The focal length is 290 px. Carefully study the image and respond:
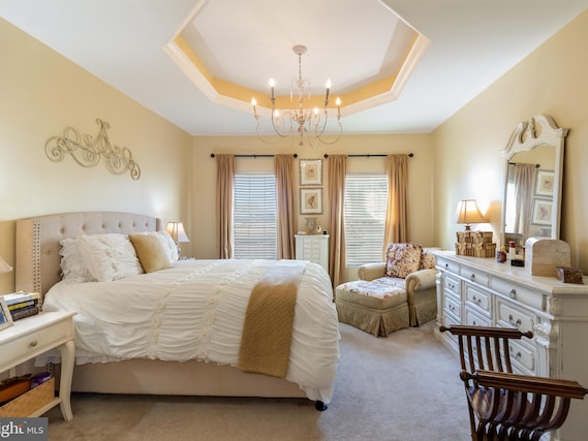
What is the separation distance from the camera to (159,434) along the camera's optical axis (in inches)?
73.9

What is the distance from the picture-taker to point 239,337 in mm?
2005

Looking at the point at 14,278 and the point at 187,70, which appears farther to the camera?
the point at 187,70

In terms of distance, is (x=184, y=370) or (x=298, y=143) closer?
(x=184, y=370)

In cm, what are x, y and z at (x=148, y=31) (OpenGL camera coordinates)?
(-111, 144, -228)

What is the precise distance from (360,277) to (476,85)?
2716 mm

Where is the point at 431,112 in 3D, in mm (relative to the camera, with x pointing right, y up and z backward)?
(1829, 1439, -3786)

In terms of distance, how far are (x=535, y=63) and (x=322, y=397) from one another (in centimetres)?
312

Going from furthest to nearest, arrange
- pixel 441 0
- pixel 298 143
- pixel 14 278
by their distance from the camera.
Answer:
pixel 298 143 > pixel 14 278 > pixel 441 0

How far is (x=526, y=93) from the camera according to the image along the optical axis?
2459mm

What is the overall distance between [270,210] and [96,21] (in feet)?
10.7

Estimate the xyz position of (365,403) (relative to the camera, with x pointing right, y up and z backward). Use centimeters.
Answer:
(53, -134, -212)

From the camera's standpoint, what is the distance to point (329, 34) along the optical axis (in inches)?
103

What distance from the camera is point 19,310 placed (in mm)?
1916

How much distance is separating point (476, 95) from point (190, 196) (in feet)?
14.3

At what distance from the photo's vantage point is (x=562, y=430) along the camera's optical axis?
1.57m

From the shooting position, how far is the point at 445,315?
10.1 feet

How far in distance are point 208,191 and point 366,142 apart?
9.20ft

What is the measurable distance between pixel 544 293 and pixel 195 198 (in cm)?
471

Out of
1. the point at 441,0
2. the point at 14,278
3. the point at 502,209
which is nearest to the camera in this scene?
the point at 441,0

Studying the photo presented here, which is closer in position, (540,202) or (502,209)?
(540,202)

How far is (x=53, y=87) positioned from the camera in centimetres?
254

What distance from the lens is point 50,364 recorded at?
220 cm
